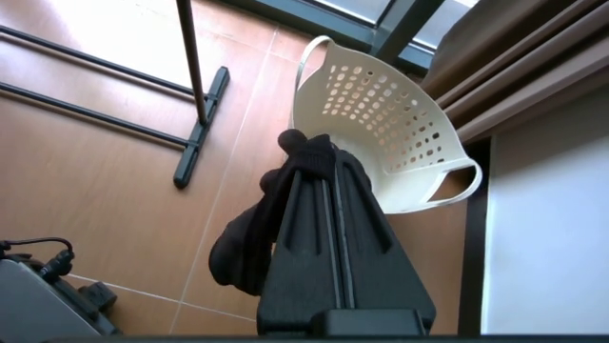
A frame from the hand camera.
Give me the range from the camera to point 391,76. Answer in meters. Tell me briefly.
The z-distance from the camera to point 391,76 is 0.801 meters.
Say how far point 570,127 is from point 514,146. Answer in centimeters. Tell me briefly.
Point 514,146 lies at a distance from point 570,127 of about 16.0 centimeters.
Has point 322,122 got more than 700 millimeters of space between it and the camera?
yes
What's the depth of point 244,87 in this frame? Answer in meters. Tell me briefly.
Point 244,87 appears at a camera distance of 0.968 meters.
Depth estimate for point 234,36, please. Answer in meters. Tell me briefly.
Point 234,36 lies at roughly 1.019 meters from the camera.
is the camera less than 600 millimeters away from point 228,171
no
